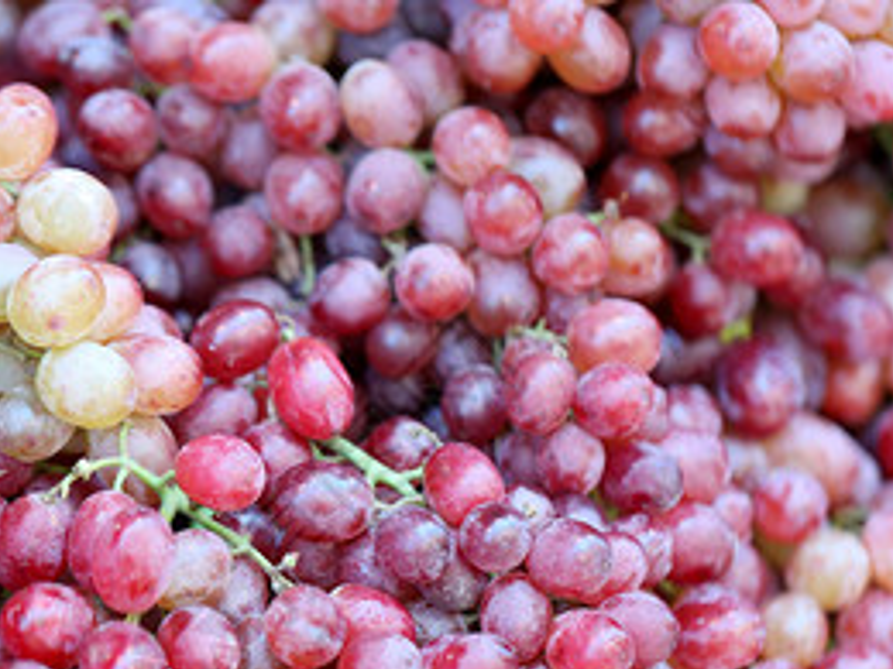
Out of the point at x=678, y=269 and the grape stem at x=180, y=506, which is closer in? the grape stem at x=180, y=506
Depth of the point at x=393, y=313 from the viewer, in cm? around 51.1 cm
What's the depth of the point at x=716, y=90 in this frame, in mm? around 515 mm
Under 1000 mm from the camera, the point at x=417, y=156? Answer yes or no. yes
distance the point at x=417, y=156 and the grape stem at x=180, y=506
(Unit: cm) around 11.3 cm
